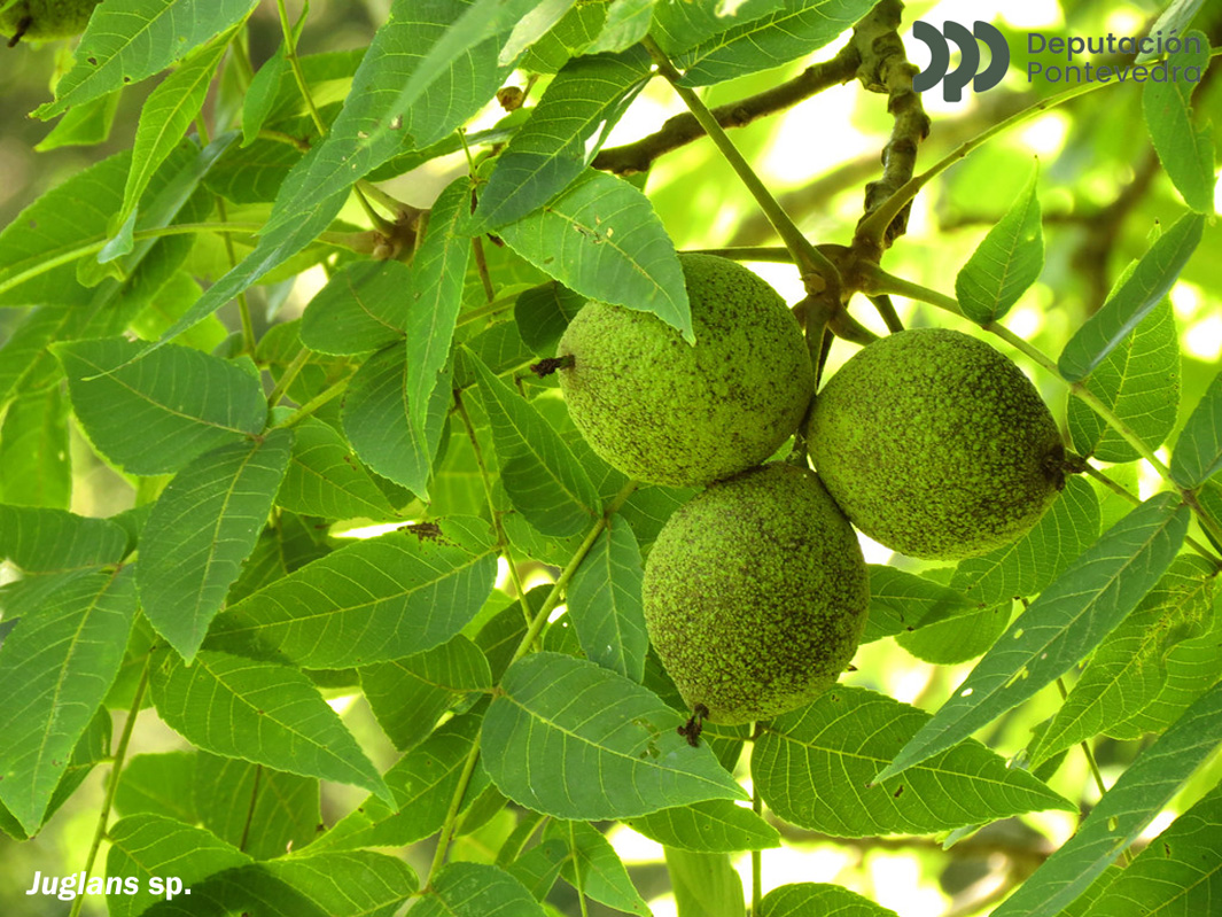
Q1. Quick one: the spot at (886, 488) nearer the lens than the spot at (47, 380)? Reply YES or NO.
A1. YES

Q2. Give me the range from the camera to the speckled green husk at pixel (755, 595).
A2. 34.1cm

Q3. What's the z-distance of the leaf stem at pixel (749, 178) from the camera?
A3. 36.4cm

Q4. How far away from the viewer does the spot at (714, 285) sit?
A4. 35.1cm

